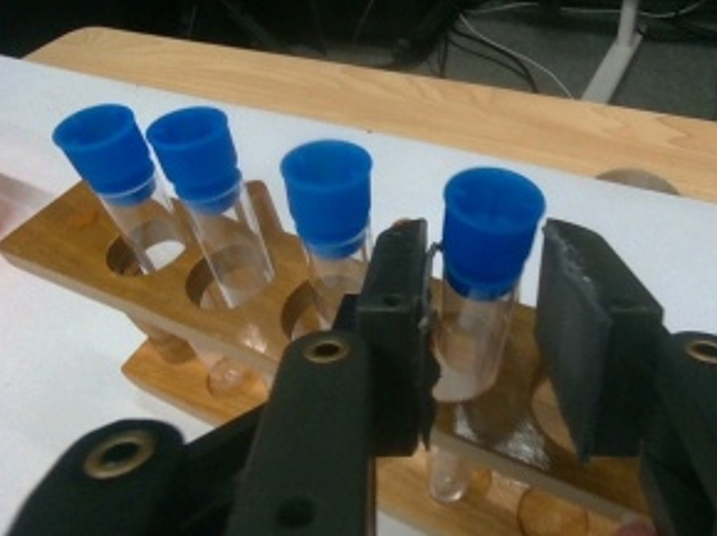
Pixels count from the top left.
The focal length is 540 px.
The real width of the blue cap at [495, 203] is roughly 1.2 cm.
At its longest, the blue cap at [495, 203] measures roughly 1.9 cm.
